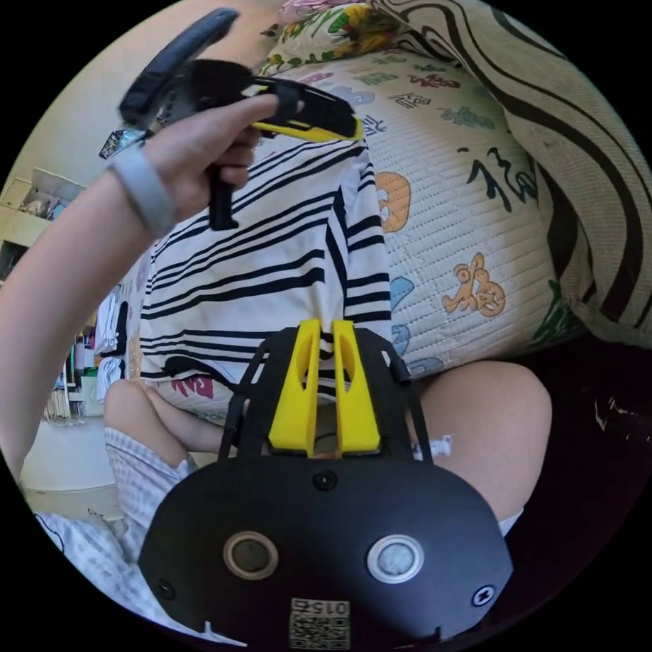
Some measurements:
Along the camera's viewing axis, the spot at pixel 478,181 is 16 cm out.
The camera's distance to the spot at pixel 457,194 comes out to 17 cm.
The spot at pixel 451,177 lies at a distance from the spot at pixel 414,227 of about 9 cm.
